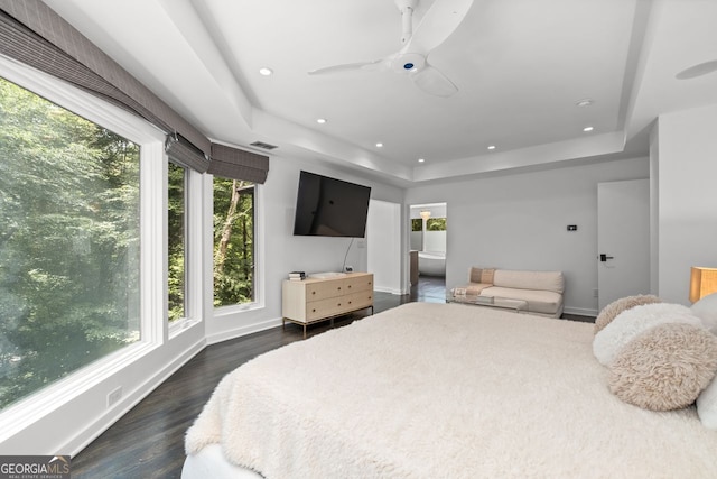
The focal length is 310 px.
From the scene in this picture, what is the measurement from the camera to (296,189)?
4406mm

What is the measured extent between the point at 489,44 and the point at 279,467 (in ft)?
8.97

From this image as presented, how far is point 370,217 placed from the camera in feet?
23.7

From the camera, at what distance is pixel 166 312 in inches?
106

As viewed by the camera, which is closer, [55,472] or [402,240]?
[55,472]

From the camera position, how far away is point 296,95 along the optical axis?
3.01 metres

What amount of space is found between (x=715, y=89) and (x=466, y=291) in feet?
10.6

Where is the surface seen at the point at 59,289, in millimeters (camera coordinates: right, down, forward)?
(-1753, 296, 1819)

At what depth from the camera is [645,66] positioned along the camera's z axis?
6.82 ft

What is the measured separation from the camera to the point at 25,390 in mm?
1589

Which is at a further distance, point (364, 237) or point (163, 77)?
point (364, 237)

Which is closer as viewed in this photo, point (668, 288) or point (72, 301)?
point (72, 301)

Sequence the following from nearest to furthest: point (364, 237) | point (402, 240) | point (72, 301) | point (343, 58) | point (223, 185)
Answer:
point (72, 301), point (343, 58), point (223, 185), point (364, 237), point (402, 240)

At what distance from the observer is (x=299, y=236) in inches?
175

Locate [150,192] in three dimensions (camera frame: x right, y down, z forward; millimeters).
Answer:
(-1742, -395, 2598)

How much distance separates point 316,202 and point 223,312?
5.95ft

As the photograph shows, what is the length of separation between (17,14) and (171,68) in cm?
80

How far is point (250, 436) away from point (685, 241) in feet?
12.0

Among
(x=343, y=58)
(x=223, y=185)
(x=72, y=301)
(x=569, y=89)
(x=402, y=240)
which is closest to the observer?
(x=72, y=301)

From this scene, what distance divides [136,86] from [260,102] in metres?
1.20

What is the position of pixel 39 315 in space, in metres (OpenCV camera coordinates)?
(-1.73, 0.41, 1.68)

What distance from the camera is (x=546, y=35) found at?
2.11 metres

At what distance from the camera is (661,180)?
2783 millimetres
